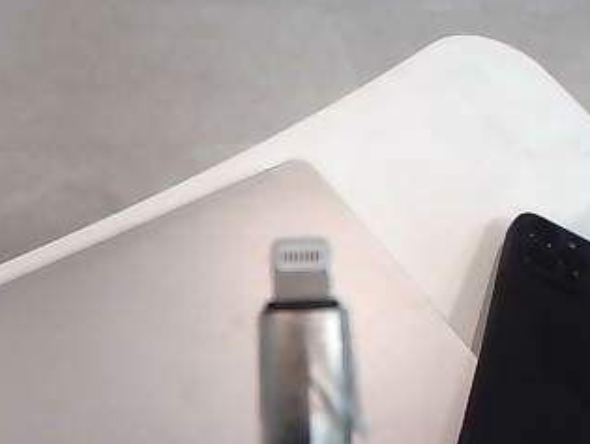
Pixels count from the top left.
Between the spot at column 531, row 435 and the table @ column 521, row 111, which is further from where the shot was taken?
table @ column 521, row 111
Can you tell me which is farther away, the spot at column 469, row 330 or the spot at column 339, row 12?
spot at column 339, row 12
Tell me the distance between the camera and the phone @ column 555, row 379. [millimeters] Number only.
366
Between the spot at column 87, row 145 and the spot at column 29, row 319, which is nearer the lens?
spot at column 29, row 319
Check whether the spot at column 118, row 222 lies at a greater depth than the spot at column 2, row 128.
No
How much is the distance from the table @ column 521, row 111 to the spot at column 29, row 319, in millimeters? Number only.
306
